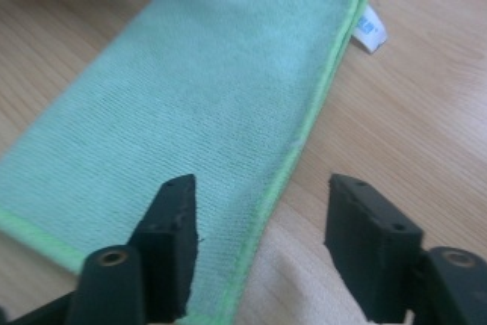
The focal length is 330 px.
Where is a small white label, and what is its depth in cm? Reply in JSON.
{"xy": [369, 27], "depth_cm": 20.8}
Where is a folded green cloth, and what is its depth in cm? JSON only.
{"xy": [171, 106], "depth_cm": 17.9}
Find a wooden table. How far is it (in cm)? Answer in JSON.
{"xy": [459, 129], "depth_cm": 17.7}
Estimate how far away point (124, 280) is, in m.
0.060
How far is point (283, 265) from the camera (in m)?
0.141
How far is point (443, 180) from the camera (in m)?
0.162
